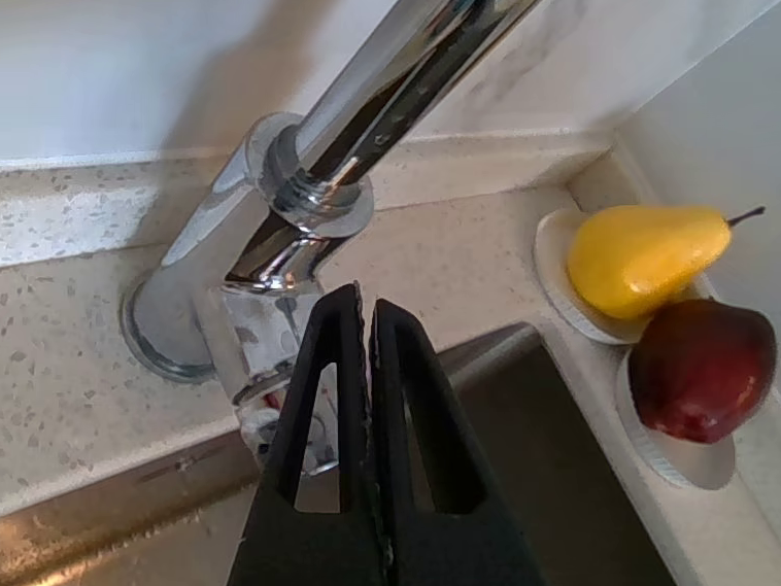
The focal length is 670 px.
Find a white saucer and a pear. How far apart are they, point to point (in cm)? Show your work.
White saucer: pixel (683, 456), depth ~ 42.8 cm
Pear: pixel (647, 257), depth ~ 42.5 cm
Gap in the image plane ~ 13.0 cm
Depth gap = 42.8 - 42.5 = 0.3 cm
Straight-line distance = sqrt(gap in the image plane**2 + depth gap**2) = sqrt(13.0**2 + 0.3**2) = 13.0 cm
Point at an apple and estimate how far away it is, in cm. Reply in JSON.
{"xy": [704, 371], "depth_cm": 40.2}
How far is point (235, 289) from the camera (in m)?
0.244
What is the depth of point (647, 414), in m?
0.426
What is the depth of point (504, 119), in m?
0.391
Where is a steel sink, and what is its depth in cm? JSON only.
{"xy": [622, 540], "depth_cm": 44.3}
